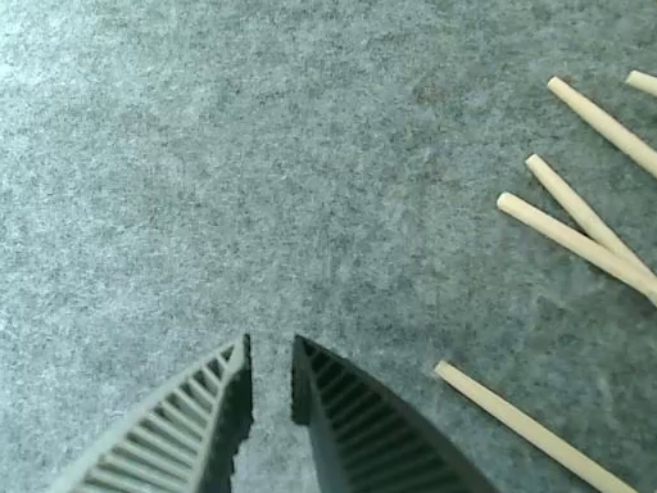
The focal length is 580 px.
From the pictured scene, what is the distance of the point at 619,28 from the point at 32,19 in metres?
0.22

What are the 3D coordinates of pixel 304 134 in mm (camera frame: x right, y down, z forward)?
(-8, -39, 202)

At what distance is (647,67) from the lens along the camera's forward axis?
198 mm

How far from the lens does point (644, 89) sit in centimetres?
19.6

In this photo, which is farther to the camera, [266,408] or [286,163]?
[286,163]

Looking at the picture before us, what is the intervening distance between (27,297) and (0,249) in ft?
0.07

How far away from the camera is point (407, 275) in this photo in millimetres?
186

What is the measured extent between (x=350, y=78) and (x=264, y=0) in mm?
47

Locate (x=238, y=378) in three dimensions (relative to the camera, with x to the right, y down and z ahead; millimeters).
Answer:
(-18, 27, 117)

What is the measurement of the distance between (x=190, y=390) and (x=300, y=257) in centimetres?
8.5

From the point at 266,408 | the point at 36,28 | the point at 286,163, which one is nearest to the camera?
the point at 266,408

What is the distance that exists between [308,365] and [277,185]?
91 millimetres

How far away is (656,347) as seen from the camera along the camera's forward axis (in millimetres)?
175

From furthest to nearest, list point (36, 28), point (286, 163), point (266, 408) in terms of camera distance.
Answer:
point (36, 28), point (286, 163), point (266, 408)

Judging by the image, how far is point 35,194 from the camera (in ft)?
0.67

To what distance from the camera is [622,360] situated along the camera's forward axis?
17.4 centimetres

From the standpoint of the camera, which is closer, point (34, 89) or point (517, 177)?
point (517, 177)

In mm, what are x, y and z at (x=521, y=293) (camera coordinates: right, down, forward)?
(59, 14, 182)

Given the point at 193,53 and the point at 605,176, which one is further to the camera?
the point at 193,53

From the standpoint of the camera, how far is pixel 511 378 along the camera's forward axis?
0.576 ft

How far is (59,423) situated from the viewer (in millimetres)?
182

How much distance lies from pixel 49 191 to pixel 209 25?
0.280ft

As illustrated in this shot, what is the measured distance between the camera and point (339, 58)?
0.21 m
